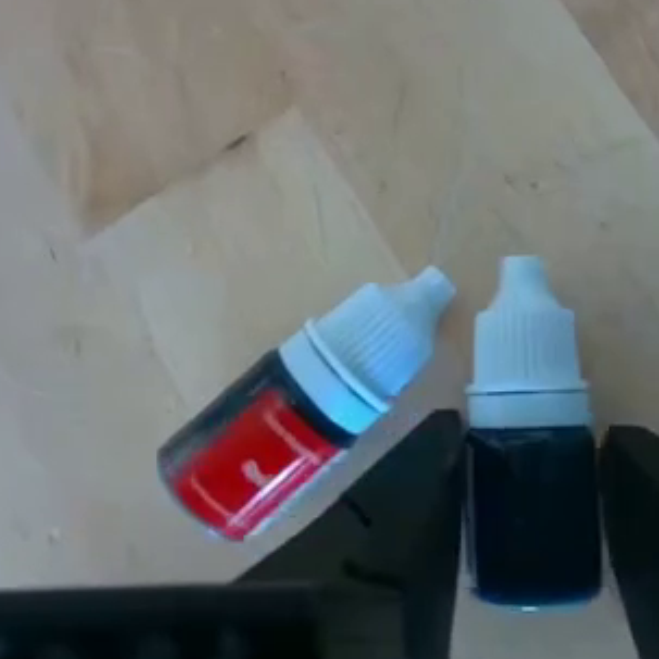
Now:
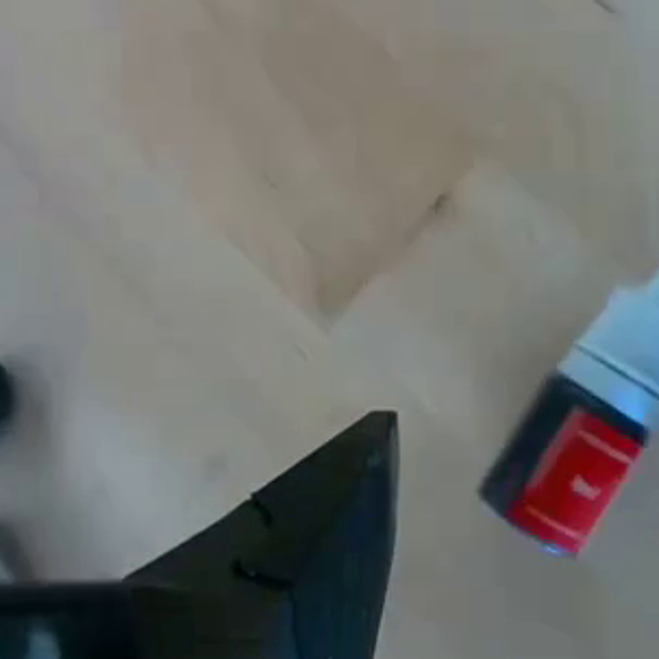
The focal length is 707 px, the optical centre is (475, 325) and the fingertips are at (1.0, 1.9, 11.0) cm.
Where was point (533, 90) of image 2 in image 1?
[372, 53]
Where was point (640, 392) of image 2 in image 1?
[347, 395]
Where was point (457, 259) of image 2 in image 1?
[239, 206]
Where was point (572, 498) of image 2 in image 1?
[240, 482]
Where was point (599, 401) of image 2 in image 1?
[301, 392]
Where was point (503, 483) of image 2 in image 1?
[180, 450]
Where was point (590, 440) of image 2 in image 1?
[275, 427]
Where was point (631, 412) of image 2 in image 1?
[332, 412]
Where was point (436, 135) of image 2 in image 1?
[259, 71]
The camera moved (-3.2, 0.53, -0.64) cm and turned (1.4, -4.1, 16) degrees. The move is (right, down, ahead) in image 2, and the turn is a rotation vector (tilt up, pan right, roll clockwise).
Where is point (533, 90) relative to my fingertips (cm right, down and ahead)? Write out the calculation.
Same point in image 1: (372, 53)
Lens distortion: small
With the camera's turn undone = (372, 53) rotated by (-1.4, 4.1, -16) degrees = (356, 106)
Parallax in x = 356 − 533 = -177 px
Pixels from centre = 356 − 475 = -119 px
Depth = (focal length × move right − pixels from centre × move ahead) ÷ parallax = (707 × (-3.2) − (-119) × (-0.64)) ÷ (-177) = (-2262.4 − 76.16) ÷ (-177) = -2338.56 ÷ (-177) = 13.2 cm
Right of the camera = (x − centre x) × depth ÷ focal length = (533 − 475) × 13.2 ÷ 707 = 1.1 cm
Down from the camera = (y − centre y) × depth ÷ focal length = (90 − 325) × 13.2 ÷ 707 = -4.4 cm
Offset = (right, down, depth) − fingertips = (1.1, -4.4, 13.2) − (1.0, 1.9, 11.0) = (0.1, -6.3, 2.2) cm
Between the fingers? no
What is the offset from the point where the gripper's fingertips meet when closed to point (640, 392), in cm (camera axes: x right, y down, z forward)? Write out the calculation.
Same point in image 1: (347, 395)
Lens distortion: small
With the camera's turn undone = (347, 395) rotated by (-1.4, 4.1, -16) degrees = (424, 437)
Parallax in x = 424 − 640 = -216 px
Pixels from centre = 424 − 475 = -51 px
Depth = (focal length × move right − pixels from centre × move ahead) ÷ parallax = (707 × (-3.2) − (-51) × (-0.64)) ÷ (-216) = (-2262.4 − 32.64) ÷ (-216) = -2295.04 ÷ (-216) = 10.6 cm
Right of the camera = (x − centre x) × depth ÷ focal length = (640 − 475) × 10.6 ÷ 707 = 2.5 cm
Down from the camera = (y − centre y) × depth ÷ focal length = (392 − 325) × 10.6 ÷ 707 = 1.0 cm
Offset = (right, down, depth) − fingertips = (2.5, 1.0, 10.6) − (1.0, 1.9, 11.0) = (1.5, -0.9, -0.4) cm
Between the fingers? yes
